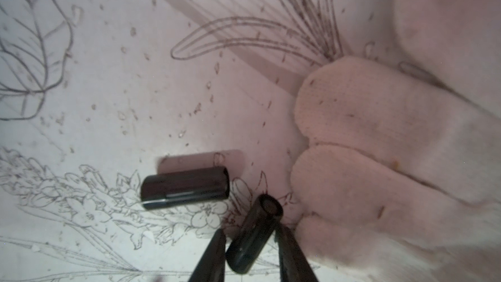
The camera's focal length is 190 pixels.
> sideways and vertical correction to aim the gripper at the tilted black cap seen at [251, 238]? I need it in cm. Answer in JSON. Positive means right and up.
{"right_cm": 0.1, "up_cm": 0.8}
